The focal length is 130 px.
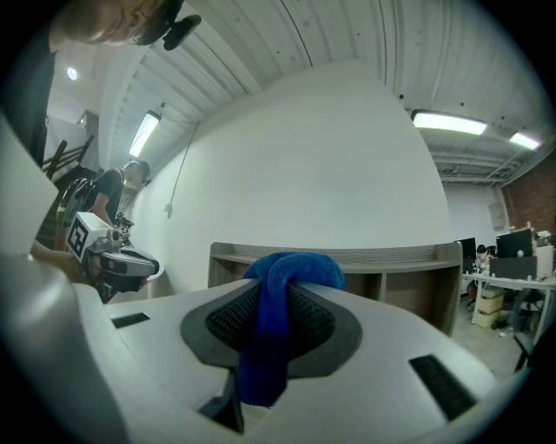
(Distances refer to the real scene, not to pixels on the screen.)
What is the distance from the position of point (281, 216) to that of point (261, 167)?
0.312m

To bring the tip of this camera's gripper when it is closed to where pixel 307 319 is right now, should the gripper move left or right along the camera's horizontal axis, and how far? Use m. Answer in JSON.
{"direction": "right", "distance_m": 0.029}

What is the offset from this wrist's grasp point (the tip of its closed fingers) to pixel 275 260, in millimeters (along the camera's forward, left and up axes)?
(8, -7, 14)

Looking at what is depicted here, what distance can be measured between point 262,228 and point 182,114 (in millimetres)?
1958

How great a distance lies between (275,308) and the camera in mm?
97

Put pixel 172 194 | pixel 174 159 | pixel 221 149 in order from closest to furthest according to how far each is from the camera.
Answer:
pixel 221 149 < pixel 172 194 < pixel 174 159

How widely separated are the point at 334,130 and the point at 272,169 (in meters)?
0.373

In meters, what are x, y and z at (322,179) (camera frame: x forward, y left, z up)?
(0.522, -0.197, 0.159)

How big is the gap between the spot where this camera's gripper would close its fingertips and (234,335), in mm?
51

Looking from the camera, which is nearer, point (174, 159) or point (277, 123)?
point (277, 123)

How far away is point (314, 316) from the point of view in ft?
0.227

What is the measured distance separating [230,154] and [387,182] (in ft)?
3.049

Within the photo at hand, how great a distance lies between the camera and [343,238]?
17.29 inches

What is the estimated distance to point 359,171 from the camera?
18.11 inches

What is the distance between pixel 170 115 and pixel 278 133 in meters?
1.752

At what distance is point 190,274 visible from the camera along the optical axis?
30.42 inches

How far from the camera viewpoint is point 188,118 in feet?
4.338

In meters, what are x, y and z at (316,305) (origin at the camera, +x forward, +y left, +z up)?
(0.068, -0.025, -0.053)

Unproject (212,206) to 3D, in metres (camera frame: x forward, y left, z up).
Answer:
(0.803, 0.414, 0.071)

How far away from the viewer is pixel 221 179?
827mm

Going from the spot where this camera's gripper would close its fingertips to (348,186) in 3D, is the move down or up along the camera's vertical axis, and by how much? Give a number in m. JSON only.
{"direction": "up", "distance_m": 0.178}

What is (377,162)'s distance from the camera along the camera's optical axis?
431mm

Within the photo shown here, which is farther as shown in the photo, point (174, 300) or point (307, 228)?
point (307, 228)

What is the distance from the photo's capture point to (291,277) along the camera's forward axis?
0.337ft

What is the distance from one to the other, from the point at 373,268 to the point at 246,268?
0.511 metres

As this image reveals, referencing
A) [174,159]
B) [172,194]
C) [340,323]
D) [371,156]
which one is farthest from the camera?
[174,159]
